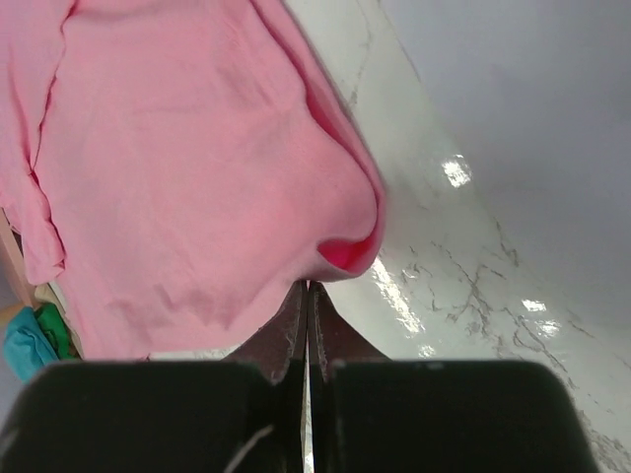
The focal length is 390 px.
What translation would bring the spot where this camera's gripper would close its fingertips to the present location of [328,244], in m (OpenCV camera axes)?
(0.009, -0.017, 0.022)

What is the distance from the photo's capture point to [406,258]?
5.94 inches

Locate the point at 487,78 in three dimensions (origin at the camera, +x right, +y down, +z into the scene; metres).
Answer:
(0.050, -0.045, 0.109)

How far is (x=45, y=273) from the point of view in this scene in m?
0.55

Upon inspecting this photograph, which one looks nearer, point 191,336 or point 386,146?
point 386,146

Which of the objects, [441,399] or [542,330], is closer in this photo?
[441,399]

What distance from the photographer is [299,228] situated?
0.602ft

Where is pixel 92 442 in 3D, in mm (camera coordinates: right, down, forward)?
(-17, 16, 30)

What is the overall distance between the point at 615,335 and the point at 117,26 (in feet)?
0.91

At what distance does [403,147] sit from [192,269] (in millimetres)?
188

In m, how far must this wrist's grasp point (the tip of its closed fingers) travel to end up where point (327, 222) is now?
0.04

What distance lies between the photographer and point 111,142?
28.2cm

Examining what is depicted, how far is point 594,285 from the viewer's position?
0.364 ft

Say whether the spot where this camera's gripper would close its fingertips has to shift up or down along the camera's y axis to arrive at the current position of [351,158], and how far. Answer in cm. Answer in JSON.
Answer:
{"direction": "up", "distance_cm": 5.1}

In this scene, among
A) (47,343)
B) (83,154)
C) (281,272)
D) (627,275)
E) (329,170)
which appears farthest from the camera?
(47,343)

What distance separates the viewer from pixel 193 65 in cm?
19.0

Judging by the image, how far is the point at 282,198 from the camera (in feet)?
0.60

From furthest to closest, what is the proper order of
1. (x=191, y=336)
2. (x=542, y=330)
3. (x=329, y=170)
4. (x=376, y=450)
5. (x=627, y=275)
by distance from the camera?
(x=191, y=336) → (x=329, y=170) → (x=542, y=330) → (x=627, y=275) → (x=376, y=450)

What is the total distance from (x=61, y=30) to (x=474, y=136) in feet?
0.96

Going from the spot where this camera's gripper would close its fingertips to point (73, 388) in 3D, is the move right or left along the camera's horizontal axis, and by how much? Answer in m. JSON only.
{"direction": "left", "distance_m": 0.019}

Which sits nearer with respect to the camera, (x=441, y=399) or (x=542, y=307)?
(x=441, y=399)

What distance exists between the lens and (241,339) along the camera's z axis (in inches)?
10.20

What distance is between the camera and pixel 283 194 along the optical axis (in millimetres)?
182

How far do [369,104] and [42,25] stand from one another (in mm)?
286

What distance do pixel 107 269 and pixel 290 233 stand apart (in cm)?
29.2

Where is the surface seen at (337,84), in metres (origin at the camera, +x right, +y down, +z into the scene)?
(0.009, -0.057, 0.142)

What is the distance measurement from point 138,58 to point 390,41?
0.16m
